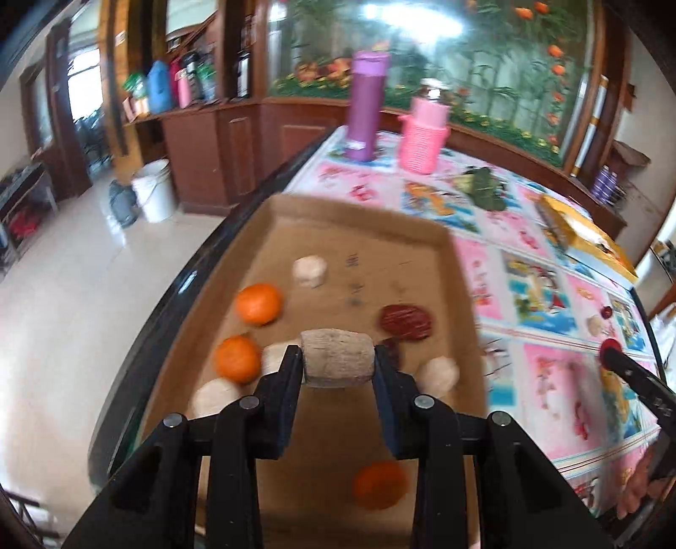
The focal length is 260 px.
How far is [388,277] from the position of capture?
250 mm

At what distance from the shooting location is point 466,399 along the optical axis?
0.517 ft

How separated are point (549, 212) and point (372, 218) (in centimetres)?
42.3

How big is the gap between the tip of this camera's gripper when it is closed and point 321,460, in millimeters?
79

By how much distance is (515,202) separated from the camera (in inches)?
17.23

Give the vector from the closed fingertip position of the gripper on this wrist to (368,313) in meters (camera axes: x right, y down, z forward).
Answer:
(0.027, -0.010, 0.088)

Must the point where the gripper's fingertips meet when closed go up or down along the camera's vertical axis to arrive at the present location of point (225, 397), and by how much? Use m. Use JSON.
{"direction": "down", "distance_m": 0.032}

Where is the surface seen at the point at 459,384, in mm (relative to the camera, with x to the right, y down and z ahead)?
(94, 77, 173)

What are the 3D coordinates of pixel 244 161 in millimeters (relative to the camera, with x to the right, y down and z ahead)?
(-534, -707, 1316)

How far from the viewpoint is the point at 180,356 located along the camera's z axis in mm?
148

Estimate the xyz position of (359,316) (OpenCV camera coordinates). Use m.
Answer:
(0.019, 0.027, 0.215)

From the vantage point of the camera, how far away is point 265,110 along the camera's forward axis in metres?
1.122

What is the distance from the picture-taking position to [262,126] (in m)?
1.199

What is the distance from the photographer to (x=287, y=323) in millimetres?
205

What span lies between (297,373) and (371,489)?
0.083m

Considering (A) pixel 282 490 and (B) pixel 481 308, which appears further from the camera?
(B) pixel 481 308

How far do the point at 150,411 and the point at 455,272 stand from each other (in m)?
0.270

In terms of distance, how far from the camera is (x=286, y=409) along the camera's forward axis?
82 millimetres

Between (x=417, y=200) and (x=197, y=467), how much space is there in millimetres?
399

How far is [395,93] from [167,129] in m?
1.292

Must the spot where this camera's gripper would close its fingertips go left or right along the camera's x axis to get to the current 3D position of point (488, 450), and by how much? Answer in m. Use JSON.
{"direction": "right", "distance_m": 0.048}

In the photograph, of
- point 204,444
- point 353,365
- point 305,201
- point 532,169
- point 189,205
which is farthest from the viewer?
point 189,205

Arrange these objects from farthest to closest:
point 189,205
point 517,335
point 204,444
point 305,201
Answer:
point 189,205 > point 305,201 > point 517,335 > point 204,444

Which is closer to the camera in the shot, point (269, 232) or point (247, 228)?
point (247, 228)

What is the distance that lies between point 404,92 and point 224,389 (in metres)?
1.422

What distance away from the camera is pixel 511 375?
0.617 ft
